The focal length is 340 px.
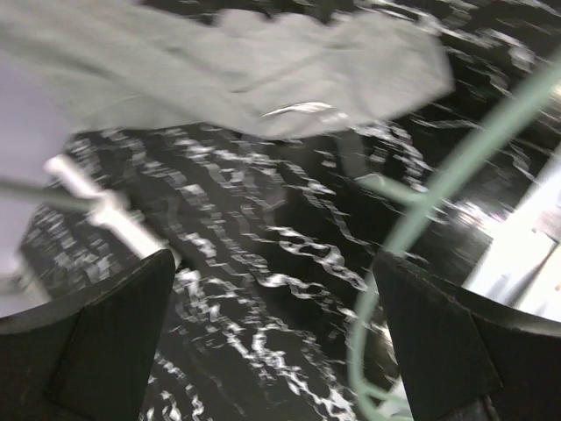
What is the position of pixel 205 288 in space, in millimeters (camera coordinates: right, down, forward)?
(-106, 105, 476)

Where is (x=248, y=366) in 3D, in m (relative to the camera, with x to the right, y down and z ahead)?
(-0.042, 0.193, 0.430)

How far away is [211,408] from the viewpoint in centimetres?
44.7

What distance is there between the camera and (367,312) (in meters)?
0.37

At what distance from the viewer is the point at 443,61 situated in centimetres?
37.0

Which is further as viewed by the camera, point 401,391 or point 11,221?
point 11,221

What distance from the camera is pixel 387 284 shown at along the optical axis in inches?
5.22

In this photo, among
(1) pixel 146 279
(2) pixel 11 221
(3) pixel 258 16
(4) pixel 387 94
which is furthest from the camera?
(2) pixel 11 221

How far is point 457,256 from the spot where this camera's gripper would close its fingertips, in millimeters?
263

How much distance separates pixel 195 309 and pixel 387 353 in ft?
0.85

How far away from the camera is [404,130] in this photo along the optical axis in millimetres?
381

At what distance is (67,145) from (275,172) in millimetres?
479

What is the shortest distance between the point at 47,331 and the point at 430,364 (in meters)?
0.09

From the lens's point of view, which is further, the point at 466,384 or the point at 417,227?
the point at 417,227

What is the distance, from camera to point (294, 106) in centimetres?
42.3

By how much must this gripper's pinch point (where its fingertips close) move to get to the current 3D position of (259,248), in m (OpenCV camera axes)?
(-0.028, 0.026, 0.296)

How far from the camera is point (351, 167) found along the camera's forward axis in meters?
0.40

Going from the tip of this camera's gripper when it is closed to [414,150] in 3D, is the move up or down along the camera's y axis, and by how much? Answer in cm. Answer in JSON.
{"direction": "up", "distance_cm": 8.9}

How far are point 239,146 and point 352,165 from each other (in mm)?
167

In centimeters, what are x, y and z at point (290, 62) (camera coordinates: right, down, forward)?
(1.1, -18.4, 41.4)

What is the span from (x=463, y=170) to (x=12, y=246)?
830 millimetres

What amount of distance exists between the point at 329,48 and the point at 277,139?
12.3 cm

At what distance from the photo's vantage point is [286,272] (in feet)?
1.39

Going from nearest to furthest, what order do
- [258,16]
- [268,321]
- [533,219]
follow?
[533,219]
[268,321]
[258,16]

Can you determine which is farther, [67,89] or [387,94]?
[387,94]

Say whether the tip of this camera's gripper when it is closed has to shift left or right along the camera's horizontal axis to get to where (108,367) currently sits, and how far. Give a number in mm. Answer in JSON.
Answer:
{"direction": "left", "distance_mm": 44}

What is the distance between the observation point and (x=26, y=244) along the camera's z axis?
0.69m
